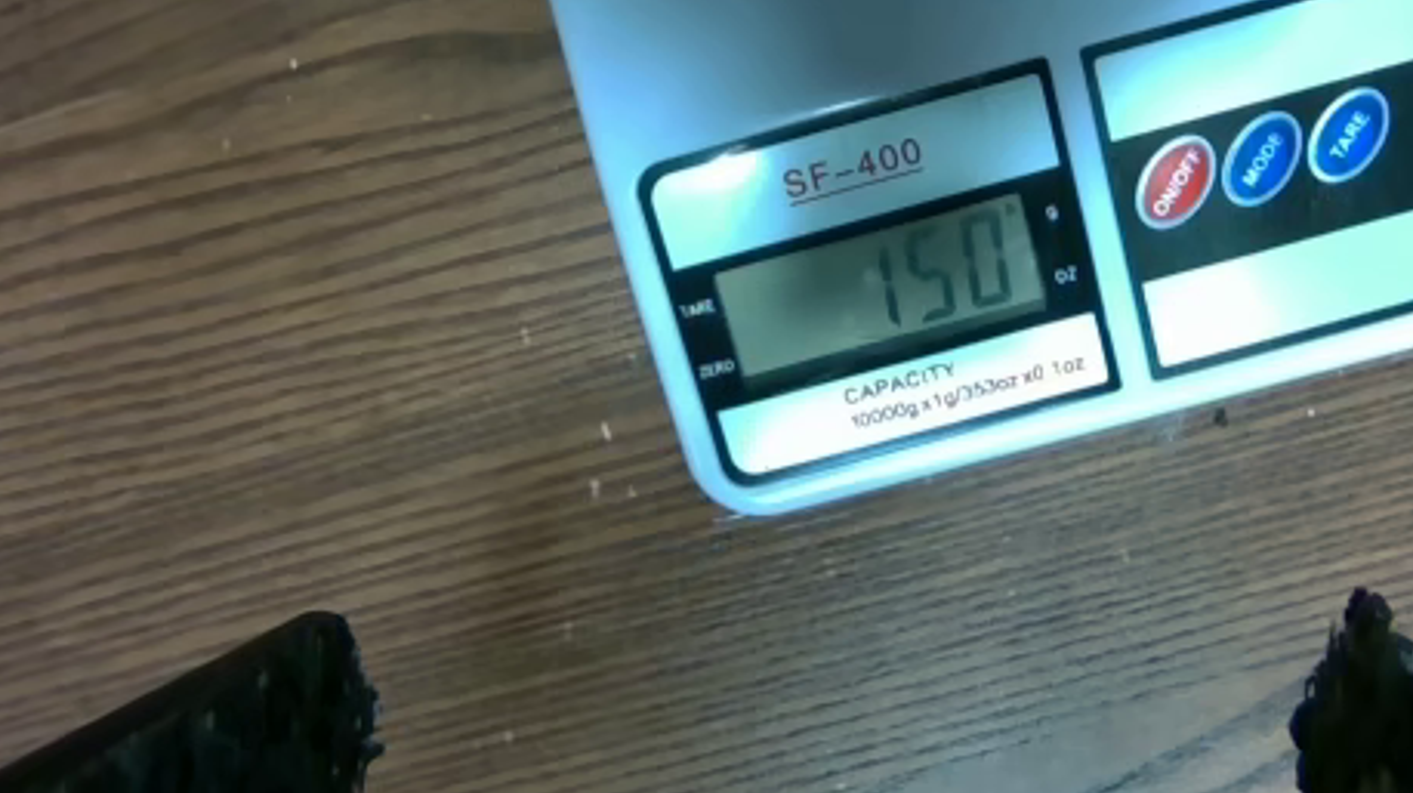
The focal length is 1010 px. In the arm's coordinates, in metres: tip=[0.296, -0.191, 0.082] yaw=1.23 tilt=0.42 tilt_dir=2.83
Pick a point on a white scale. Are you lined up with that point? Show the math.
White scale: at (1035, 199)
Where the gripper would land: (858, 503)
Error right in the picture ≈ 0.027 m
Error up in the picture ≈ 0.051 m
Picture right, in the arm's axes = (cos(yaw), sin(yaw)) = (cos(1.23), sin(1.23)) = (0.334, 0.942)
Picture up, in the arm's axes = (-sin(yaw), cos(yaw)) = (-0.942, 0.334)
Move = error right × picture right + error up × picture up = 0.027 × (0.334, 0.942) + 0.051 × (-0.942, 0.334) = (-0.039, 0.042) m
Goal = tip + move = (0.296, -0.191) + (-0.039, 0.042) = (0.257, -0.149) m
Length of the move = √((-0.039)² + 0.042²) = 0.057 m
Lined up (within 0.02 m)? 0.057 ≥ 0.02, so no
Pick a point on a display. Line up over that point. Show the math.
Display: at (927, 276)
Where the gripper would land: (858, 503)
Error right in the picture ≈ 0.011 m
Error up in the picture ≈ 0.039 m
Picture right, in the arm's axes = (cos(yaw), sin(yaw)) = (cos(1.23), sin(1.23)) = (0.334, 0.942)
Picture up, in the arm's axes = (-sin(yaw), cos(yaw)) = (-0.942, 0.334)
Move = error right × picture right + error up × picture up = 0.011 × (0.334, 0.942) + 0.039 × (-0.942, 0.334) = (-0.033, 0.023) m
Goal = tip + move = (0.296, -0.191) + (-0.033, 0.023) = (0.263, -0.168) m
Length of the move = √((-0.033)² + 0.023²) = 0.040 m
Lined up before moving (within 0.02 m)? 0.040 ≥ 0.02, so no
